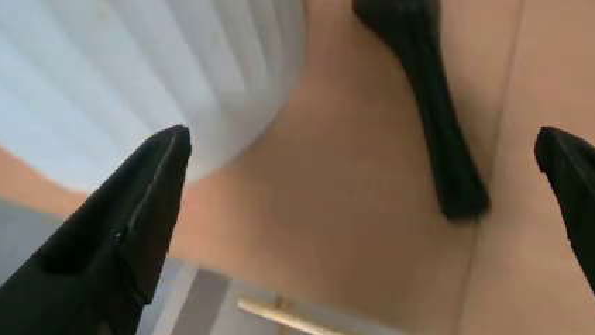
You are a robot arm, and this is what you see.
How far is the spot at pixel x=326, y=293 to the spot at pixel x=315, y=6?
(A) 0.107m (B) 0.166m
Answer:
B
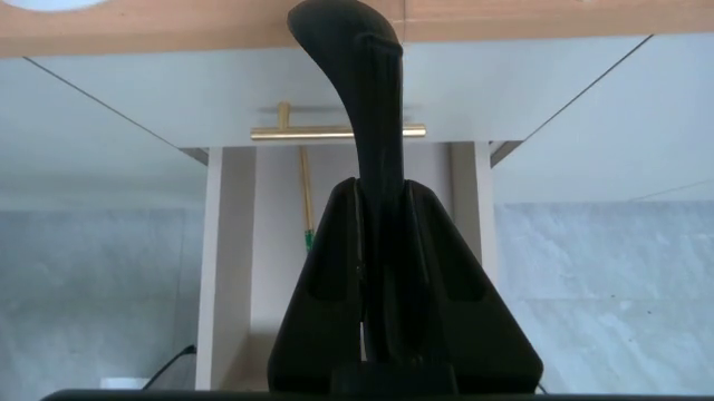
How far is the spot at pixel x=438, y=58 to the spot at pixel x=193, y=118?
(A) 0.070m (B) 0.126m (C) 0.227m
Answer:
C
